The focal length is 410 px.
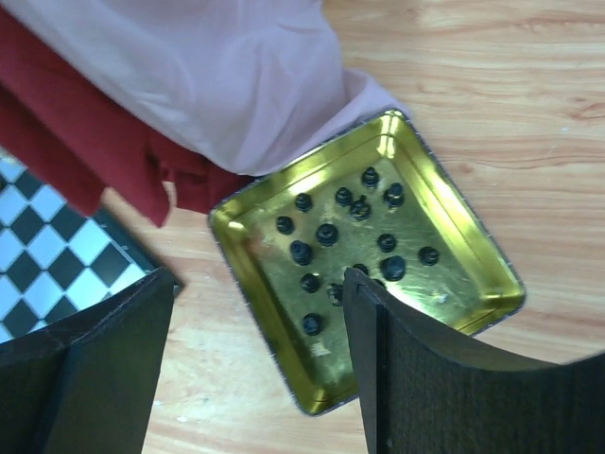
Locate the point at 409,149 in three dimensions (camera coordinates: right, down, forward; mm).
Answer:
(85, -61, 330)

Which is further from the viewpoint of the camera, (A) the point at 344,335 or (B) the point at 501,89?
(B) the point at 501,89

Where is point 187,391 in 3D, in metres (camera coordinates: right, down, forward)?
(-0.098, 0.139, 0.338)

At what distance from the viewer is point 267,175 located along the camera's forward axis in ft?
1.015

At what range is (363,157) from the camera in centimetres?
35.9

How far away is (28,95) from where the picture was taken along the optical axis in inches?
6.27

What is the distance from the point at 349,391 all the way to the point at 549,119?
0.895 feet

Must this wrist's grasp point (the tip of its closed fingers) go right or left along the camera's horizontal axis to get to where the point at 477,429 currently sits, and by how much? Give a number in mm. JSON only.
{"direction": "right", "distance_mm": 42}

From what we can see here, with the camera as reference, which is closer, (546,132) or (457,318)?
(457,318)

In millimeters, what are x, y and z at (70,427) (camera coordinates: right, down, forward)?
(-44, 38, 74)

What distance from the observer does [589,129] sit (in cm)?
34.2

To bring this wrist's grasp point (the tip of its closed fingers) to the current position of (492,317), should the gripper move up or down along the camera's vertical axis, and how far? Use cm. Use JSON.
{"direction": "down", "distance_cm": 4.3}

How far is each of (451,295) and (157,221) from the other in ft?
0.753

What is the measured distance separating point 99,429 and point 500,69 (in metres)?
0.393

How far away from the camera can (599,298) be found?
31.5cm

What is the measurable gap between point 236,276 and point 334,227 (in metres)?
0.094

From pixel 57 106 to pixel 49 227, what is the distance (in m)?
0.241

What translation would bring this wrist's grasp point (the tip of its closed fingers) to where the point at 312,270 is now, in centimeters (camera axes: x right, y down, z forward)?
(2.5, 1.8, 19.6)

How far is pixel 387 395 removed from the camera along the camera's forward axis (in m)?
0.099

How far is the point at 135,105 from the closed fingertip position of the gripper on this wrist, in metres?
0.101

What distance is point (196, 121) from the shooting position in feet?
0.657

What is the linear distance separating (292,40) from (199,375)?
0.901 feet

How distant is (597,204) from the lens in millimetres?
329

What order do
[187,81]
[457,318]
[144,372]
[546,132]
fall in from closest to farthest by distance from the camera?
[144,372] < [187,81] < [457,318] < [546,132]

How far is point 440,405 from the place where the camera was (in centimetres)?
6.9

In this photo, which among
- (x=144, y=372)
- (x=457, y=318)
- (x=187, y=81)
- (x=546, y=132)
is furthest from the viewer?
(x=546, y=132)

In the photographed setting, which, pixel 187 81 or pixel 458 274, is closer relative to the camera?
pixel 187 81
